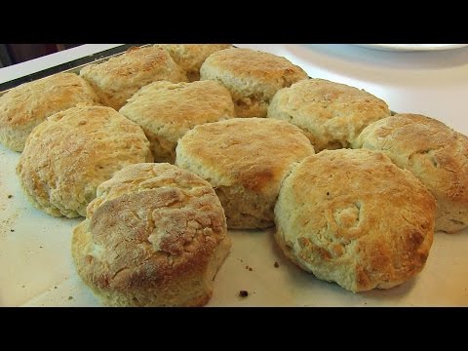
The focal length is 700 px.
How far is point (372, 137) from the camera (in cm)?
36.5
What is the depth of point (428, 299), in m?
0.311
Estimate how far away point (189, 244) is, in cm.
29.9
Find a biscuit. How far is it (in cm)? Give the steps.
Location: (355, 219)
Endpoints: (279, 196), (431, 243)
Span in the image = √((431 − 279)² + (243 − 196)²) = 159 px
Actual span ≈ 7.2 cm
Distance from the camera = focal length × actual span / span in the image = 700 × 7.2 / 159 = 31.7 cm
